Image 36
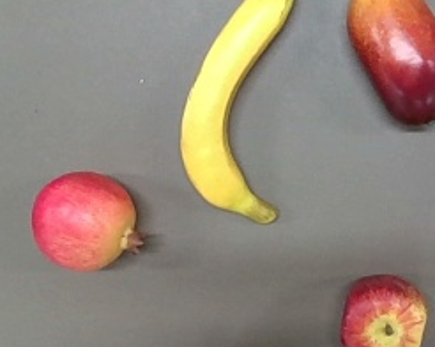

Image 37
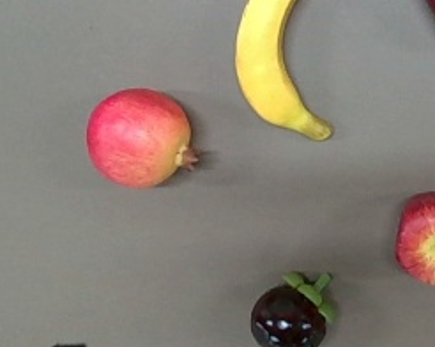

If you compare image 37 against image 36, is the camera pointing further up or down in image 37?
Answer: down
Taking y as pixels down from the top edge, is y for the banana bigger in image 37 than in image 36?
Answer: no
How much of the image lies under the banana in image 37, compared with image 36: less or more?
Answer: more
